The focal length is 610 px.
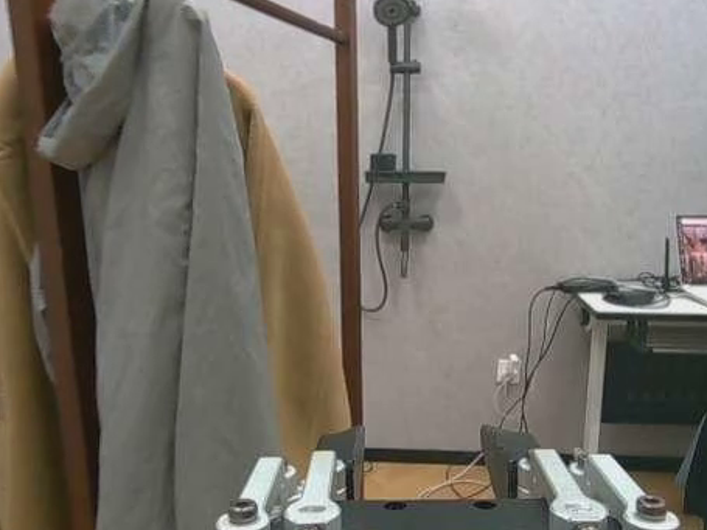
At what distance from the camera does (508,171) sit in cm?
219.8

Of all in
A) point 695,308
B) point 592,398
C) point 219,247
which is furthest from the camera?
point 592,398

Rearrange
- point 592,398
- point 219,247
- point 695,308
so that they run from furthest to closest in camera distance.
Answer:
point 592,398 → point 695,308 → point 219,247

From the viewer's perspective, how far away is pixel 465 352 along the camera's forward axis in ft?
7.579

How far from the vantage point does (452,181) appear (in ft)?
7.317

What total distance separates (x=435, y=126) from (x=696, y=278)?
3.343ft

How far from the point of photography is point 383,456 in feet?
7.895

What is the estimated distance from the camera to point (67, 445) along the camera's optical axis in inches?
30.28

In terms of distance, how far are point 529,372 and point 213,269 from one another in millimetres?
1917

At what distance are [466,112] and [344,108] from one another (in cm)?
95.3

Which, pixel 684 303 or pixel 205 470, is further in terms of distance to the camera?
pixel 684 303

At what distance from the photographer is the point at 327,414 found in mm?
736

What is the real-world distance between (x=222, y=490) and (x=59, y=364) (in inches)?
11.48

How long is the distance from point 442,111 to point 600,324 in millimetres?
925

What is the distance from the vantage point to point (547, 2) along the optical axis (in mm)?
2104

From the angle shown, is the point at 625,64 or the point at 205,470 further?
the point at 625,64

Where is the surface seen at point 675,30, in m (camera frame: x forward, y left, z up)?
(2.054, -1.095, 0.799)

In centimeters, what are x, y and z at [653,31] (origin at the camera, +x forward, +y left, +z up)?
(206.5, -102.4, 79.5)

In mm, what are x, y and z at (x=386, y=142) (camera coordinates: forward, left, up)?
(2239, -122, 440)

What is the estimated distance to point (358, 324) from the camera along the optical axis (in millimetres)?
1467

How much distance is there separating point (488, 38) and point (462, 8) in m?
0.135

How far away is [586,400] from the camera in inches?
81.30

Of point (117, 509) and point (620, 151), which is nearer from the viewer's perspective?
point (117, 509)
